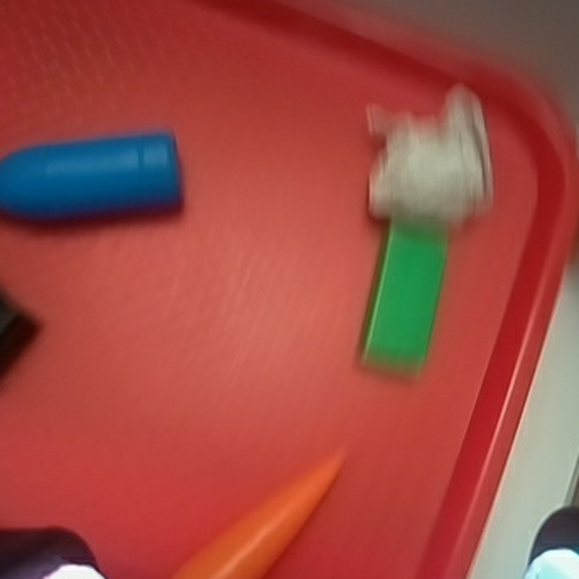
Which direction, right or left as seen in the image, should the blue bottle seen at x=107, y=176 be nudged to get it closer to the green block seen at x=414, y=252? Right
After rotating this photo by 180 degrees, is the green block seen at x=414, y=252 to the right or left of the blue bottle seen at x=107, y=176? Left
